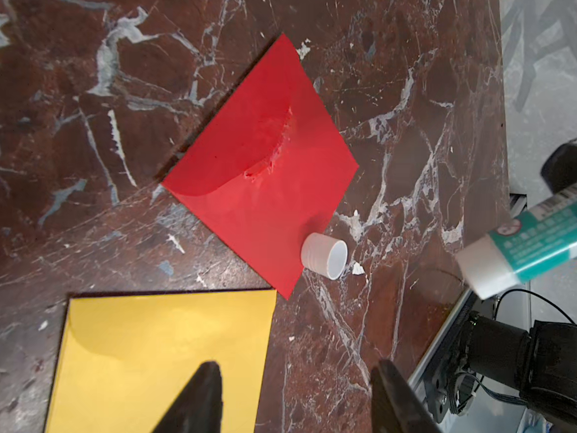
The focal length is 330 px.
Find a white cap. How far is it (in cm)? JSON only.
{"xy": [323, 255], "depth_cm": 21.3}
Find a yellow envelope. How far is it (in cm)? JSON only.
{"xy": [135, 344], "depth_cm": 15.2}
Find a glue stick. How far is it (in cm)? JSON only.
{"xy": [548, 235], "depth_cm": 13.0}
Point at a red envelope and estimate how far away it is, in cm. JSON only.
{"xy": [261, 177], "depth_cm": 19.2}
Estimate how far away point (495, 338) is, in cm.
38.8
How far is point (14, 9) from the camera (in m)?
0.12
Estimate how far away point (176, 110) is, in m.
0.16
